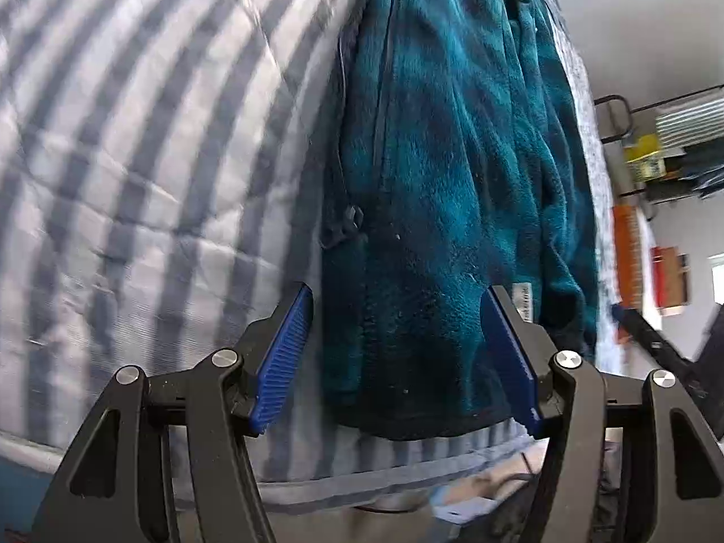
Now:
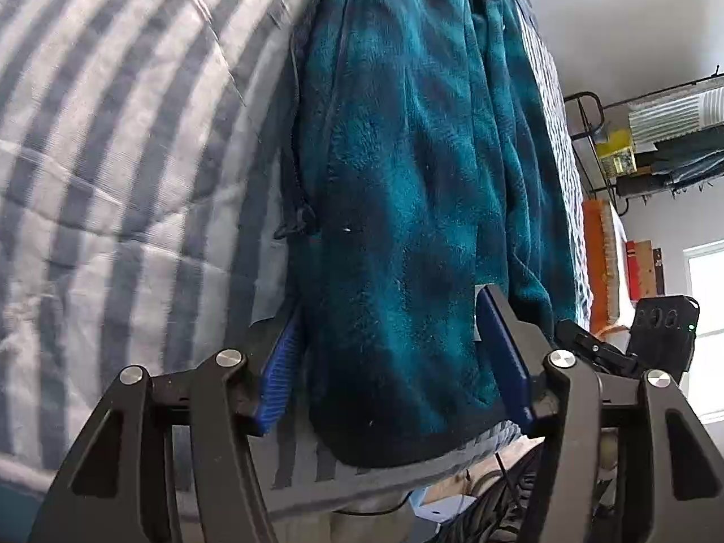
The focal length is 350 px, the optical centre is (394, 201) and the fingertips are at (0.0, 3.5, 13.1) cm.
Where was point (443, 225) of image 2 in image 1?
[490, 229]
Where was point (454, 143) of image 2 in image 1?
[498, 151]
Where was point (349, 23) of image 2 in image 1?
[394, 31]
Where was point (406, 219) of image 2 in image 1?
[460, 223]
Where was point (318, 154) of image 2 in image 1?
[368, 159]
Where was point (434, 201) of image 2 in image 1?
[483, 207]
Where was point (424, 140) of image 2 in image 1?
[471, 149]
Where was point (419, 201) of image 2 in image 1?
[471, 207]
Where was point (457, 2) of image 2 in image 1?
[495, 9]
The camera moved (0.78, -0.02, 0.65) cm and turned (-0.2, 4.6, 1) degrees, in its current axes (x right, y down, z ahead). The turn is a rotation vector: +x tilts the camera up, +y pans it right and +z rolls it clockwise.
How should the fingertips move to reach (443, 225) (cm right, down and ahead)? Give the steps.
Match in image 1: (490, 229)
Lens distortion: too large to triangulate
Depth by eye: about 16.6 cm
Right of the camera = (x - centre x) * depth / focal length = (443 - 394) * 16.6 / 350 = 2.3 cm
Down from the camera = (y - centre y) * depth / focal length = (225 - 201) * 16.6 / 350 = 1.1 cm
From the fingertips = (right, down, depth) - fingertips = (2.3, 1.1, 16.6) - (0.0, 3.5, 13.1) = (2.3, -2.4, 3.5) cm
Between the fingers? no
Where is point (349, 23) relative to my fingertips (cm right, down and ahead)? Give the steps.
Match in image 1: (394, 31)
Lens distortion: too large to triangulate
Depth by eye: about 14.8 cm
Right of the camera: about -2.1 cm
Down from the camera: about -8.4 cm
From the fingertips = (right, down, depth) - fingertips = (-2.1, -8.4, 14.8) - (0.0, 3.5, 13.1) = (-2.1, -11.9, 1.7) cm
Between the fingers? no
